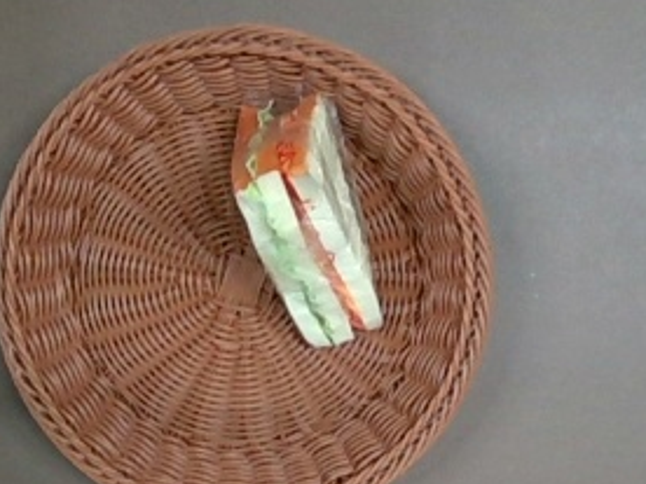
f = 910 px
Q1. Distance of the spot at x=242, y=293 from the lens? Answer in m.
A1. 0.566 metres

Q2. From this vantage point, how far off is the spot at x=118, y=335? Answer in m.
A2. 0.565 metres

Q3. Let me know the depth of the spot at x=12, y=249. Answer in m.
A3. 0.531 metres

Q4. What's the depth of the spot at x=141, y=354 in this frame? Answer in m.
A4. 0.565 metres

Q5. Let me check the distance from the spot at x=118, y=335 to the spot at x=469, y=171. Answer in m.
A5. 0.235 metres

